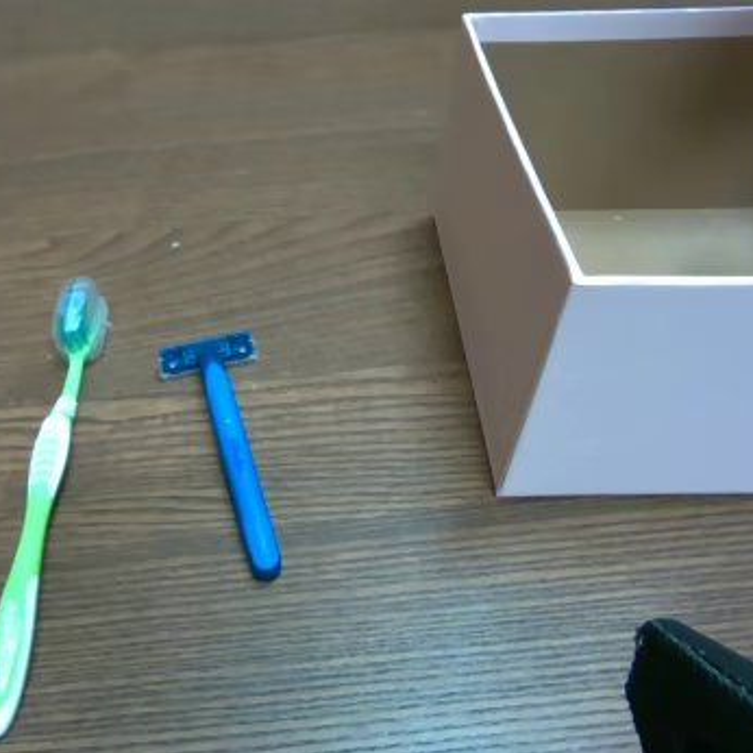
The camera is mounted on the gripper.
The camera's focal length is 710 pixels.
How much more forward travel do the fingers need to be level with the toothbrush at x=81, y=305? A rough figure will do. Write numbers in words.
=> Two hundred twenty-two millimetres
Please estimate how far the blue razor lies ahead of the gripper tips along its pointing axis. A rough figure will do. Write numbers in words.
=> Two hundred eleven millimetres
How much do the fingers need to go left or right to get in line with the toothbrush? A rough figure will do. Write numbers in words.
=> Left by ninety-two millimetres
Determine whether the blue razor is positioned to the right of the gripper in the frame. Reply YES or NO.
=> NO
